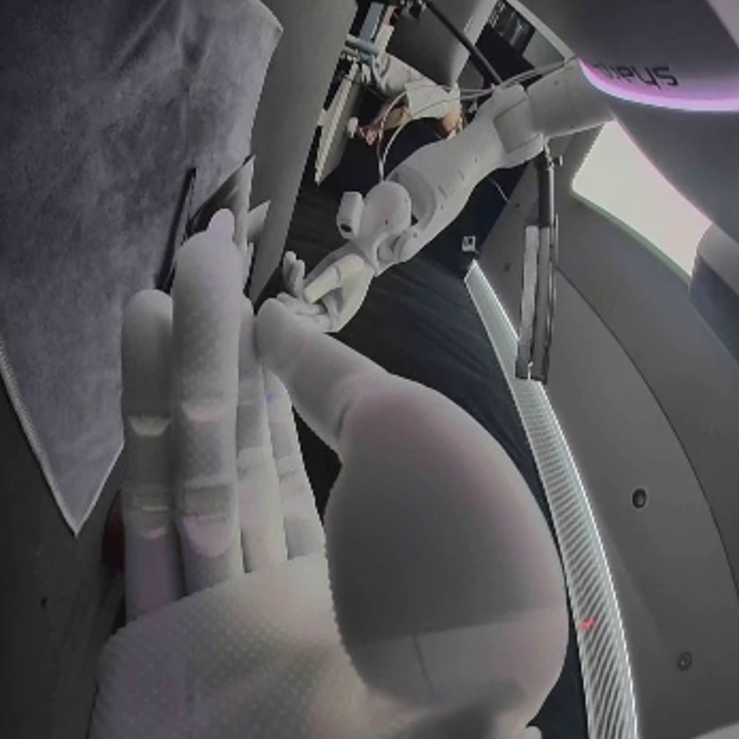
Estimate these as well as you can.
Estimate how far pixel x=248, y=245 lies from pixel x=207, y=141 in the physical scene. Reply in plain English. The distance from pixel x=207, y=141 to pixel x=248, y=245 is 0.8 feet.
How far from the camera would you say pixel x=375, y=320 is? Reply in plain English. Pixel x=375, y=320 sits 5.1 feet from the camera.
How far from the camera would you say pixel x=578, y=350 is? Reply in plain English. From the viewpoint of this photo, pixel x=578, y=350 is 5.6 feet away.
camera to pixel x=456, y=354 distance pls
Reply in plain English. Pixel x=456, y=354 sits 6.0 feet from the camera.
Measure how much further back pixel x=207, y=141 is relative to pixel x=90, y=497. Reply in plain English. Seen from the camera, pixel x=207, y=141 lies further off than pixel x=90, y=497 by about 0.2 feet.
Give the depth of pixel x=248, y=245 relative to the camera. Reply in plain English. Pixel x=248, y=245 is at a depth of 1.4 feet.
How far from pixel x=90, y=497 is pixel x=578, y=350? Reply in plain English. As the crow flies, pixel x=578, y=350 to pixel x=90, y=497 is 7.5 feet.
How distant is pixel x=529, y=392 from pixel x=456, y=354? Reply in plain English. The estimated distance from pixel x=529, y=392 to pixel x=456, y=354 is 1.9 feet.
